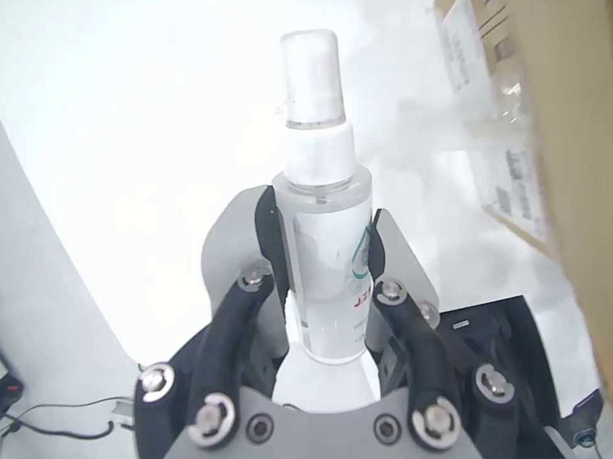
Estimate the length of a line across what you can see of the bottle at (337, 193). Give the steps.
Actual span ≈ 3.5 cm
Endpoints: (278, 204), (370, 188)
Apparent span = √((370 − 278)² + (204 − 188)²) = 93 px
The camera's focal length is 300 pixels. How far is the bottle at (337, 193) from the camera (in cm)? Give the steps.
Depth = focal length × actual span ÷ apparent span = 300 × 3.5 ÷ 93 = 11.3 cm
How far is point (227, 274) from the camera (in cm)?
9.7
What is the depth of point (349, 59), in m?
0.327
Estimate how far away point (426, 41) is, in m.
0.312
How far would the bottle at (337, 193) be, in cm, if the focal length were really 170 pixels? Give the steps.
Depth = focal length × actual span ÷ apparent span = 170 × 3.5 ÷ 93 = 6.4 cm
